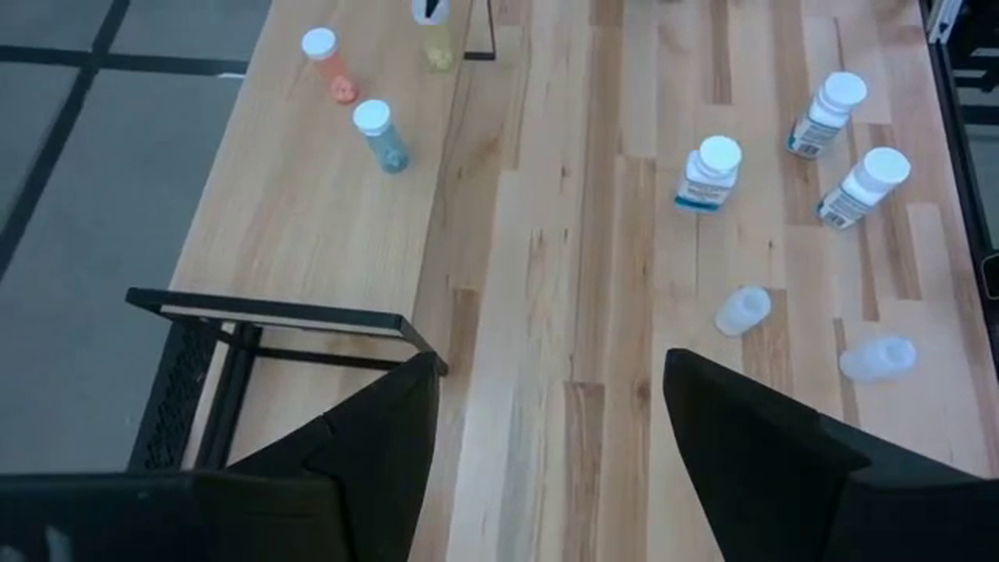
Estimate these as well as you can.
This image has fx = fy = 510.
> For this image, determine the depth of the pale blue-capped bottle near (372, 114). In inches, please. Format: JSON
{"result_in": 14.2}
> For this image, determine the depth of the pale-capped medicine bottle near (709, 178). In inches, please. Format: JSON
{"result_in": 19.1}
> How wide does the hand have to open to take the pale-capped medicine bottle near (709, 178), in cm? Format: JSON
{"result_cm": 4.8}
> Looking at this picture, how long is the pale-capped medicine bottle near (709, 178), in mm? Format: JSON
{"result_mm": 82}
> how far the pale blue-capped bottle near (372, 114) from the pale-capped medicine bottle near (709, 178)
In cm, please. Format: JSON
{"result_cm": 31.9}
